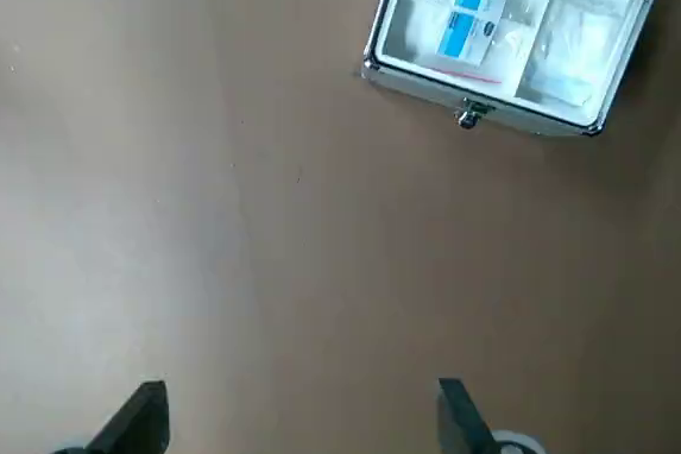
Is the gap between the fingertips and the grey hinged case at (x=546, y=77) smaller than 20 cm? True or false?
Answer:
false
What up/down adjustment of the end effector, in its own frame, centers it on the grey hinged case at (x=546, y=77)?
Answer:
16.7 cm up
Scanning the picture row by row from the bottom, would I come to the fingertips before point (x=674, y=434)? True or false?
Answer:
false
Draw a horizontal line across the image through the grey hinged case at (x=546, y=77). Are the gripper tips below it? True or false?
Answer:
true
